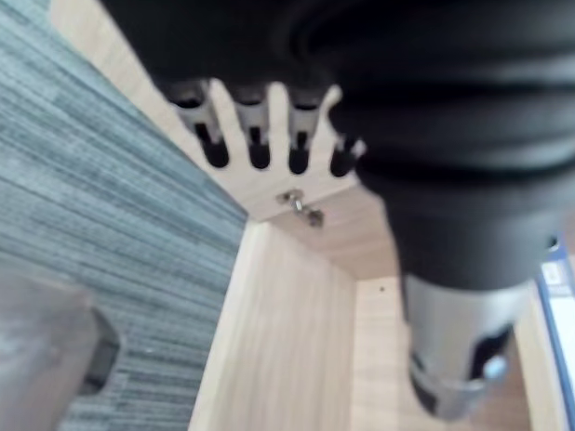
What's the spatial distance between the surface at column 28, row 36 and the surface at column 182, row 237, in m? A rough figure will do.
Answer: 0.36 metres
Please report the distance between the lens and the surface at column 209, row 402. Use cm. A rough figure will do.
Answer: 43 centimetres
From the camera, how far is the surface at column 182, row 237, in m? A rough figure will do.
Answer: 0.50 metres
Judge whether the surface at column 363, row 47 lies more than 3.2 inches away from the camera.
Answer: No
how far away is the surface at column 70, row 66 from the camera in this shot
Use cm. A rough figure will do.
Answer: 44 centimetres
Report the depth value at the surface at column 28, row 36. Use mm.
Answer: 410 millimetres
